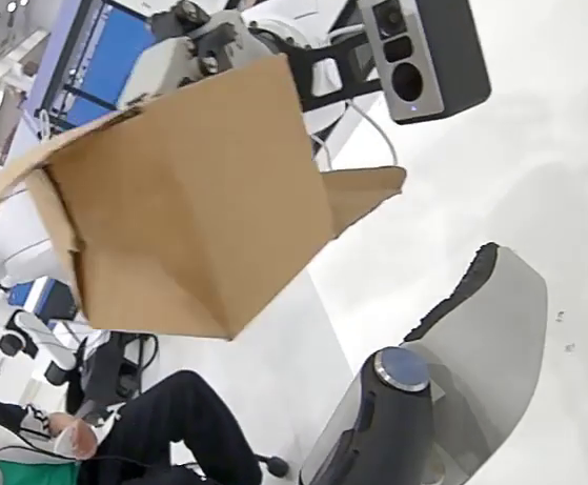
Hey, which is nearer the camera, the carton @ 184,197 or the point at 181,390? the carton @ 184,197
what is distance between the point at 290,406 and the point at 535,343 about 185.3 cm
Roughly how far is the carton @ 184,197 from the point at 181,390 in the actual scene? about 117.6 cm
Which is more close to camera, the point at 159,442 or the point at 424,452? the point at 424,452
What's the camera depth reading for the point at 290,406? about 185.1 cm
